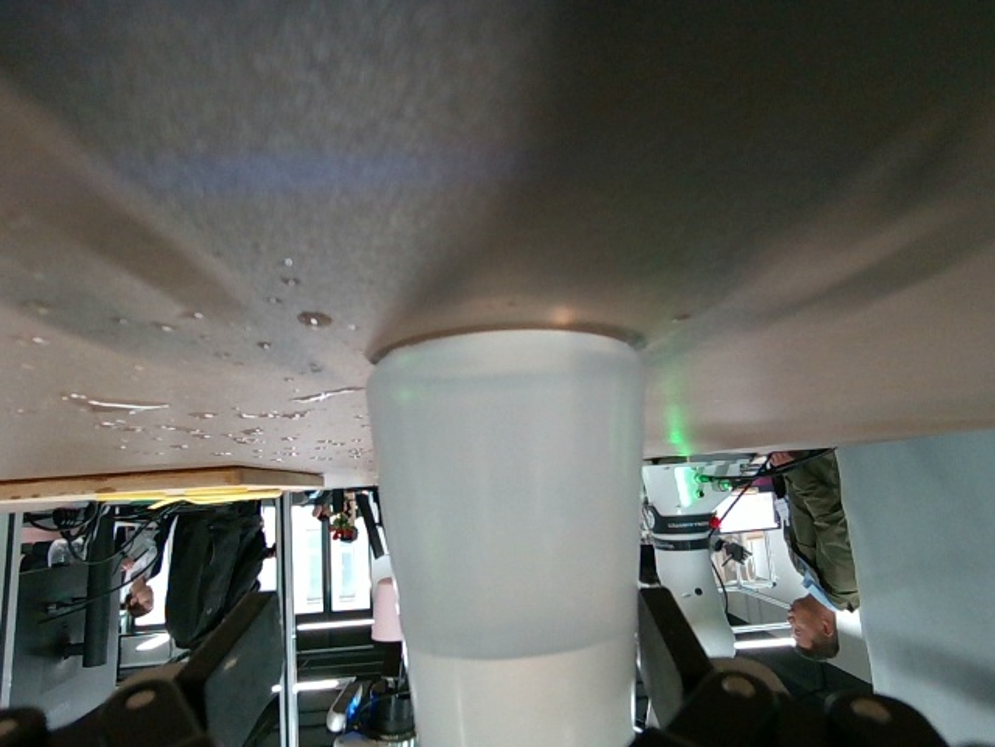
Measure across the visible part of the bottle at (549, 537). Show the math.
Physical size ≈ 5.8 cm
Endpoints: (387, 537), (638, 537)
Apparent size = 638 - 387 = 251 px
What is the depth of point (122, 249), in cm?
7.7
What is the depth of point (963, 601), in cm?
149.8
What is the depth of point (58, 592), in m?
1.15
